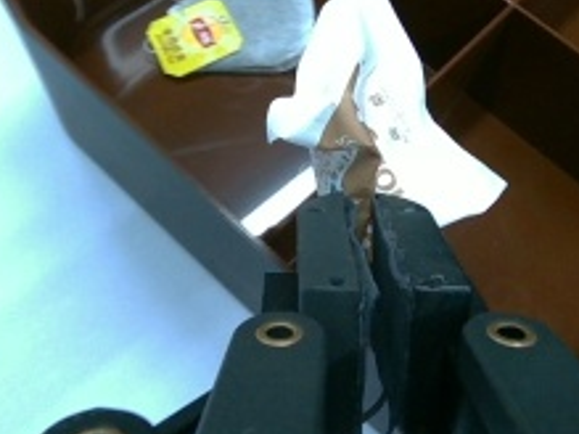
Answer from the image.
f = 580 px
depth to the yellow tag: 22.6 cm
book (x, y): Not in this picture
